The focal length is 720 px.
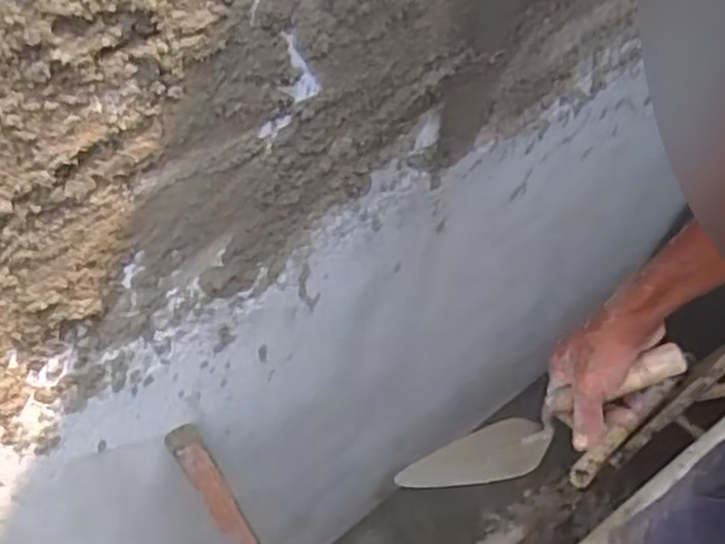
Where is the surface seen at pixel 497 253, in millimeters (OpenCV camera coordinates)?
(348, -47, 1841)

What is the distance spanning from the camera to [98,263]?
848mm

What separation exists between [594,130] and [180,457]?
1.12m

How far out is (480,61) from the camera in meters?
1.07

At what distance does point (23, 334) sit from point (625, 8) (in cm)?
110.6

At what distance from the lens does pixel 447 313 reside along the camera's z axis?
2.00 meters

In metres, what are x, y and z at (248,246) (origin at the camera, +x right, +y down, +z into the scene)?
(-0.164, -0.037, 1.028)

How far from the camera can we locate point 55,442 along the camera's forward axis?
1048 millimetres

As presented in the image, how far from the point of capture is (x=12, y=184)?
68.5 centimetres

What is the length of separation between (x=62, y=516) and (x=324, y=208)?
2.446ft

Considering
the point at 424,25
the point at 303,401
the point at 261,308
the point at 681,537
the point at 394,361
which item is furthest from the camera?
the point at 394,361

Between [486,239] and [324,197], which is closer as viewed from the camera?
[324,197]

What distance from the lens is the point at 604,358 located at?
25.38 inches

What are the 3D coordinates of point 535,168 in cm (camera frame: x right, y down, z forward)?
(36.7, -21.9, 151.7)

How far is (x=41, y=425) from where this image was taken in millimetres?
1000

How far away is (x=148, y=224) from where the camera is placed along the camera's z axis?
86.1 cm

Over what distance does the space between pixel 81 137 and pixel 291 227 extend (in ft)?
1.34

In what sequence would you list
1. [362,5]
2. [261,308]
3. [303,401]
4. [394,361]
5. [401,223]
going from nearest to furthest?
[362,5]
[261,308]
[401,223]
[303,401]
[394,361]

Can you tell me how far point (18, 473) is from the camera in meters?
1.04

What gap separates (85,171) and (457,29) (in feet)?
1.75

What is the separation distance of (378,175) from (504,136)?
0.33 meters

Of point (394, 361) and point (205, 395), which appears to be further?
point (394, 361)
